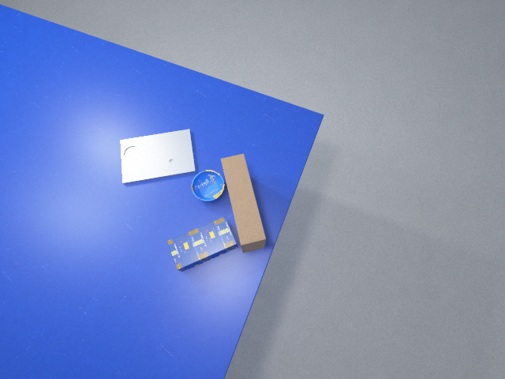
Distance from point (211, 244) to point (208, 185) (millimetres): 164
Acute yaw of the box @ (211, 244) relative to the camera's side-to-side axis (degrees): 24
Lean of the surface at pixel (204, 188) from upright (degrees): 88
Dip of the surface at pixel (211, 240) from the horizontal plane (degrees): 0
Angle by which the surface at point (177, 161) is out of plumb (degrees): 89
